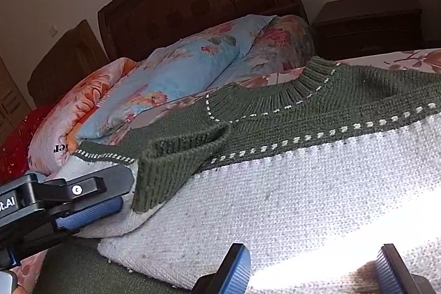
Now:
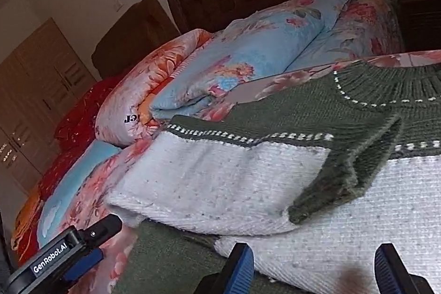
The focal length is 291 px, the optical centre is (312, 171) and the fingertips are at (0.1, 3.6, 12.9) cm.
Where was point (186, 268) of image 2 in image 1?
[85, 270]
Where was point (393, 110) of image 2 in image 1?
[240, 124]
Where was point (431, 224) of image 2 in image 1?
[243, 217]
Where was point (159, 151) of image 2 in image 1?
[67, 174]
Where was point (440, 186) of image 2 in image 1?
[258, 184]
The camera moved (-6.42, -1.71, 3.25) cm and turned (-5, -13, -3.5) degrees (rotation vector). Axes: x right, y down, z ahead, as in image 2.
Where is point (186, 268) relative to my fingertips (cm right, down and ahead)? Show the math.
Match in image 1: (85, 270)
Lens distortion: too large to triangulate
Depth by eye ≈ 19.4 cm
Right of the camera ≈ -9.4 cm
Down from the camera ≈ 7.2 cm
Offset = (right, down, depth) - fingertips = (-9.4, 7.2, 19.4) - (0.1, 3.6, 12.9) = (-9.5, 3.6, 6.5) cm
Between the fingers? no
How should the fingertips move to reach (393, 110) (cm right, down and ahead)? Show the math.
Match in image 1: (240, 124)
Lens distortion: small
Corrected for the turn = (240, 124) rotated by (5, 13, 3.5) degrees = (310, 97)
Disparity in x = 310 - 393 = -83 px
Pixels from centre = 310 - 312 = -2 px
Depth = (focal length * move right - pixels from centre * move ahead) / disparity = (291 * (-6.42) - (-2) * 3.25) / (-83) = (-1868.22 - (-6.5)) / (-83) = -1861.72 / (-83) = 22.4 cm
Right of the camera ≈ 6.5 cm
Down from the camera ≈ -5.0 cm
Offset = (right, down, depth) - fingertips = (6.5, -5.0, 22.4) - (0.1, 3.6, 12.9) = (6.4, -8.6, 9.5) cm
Between the fingers? no
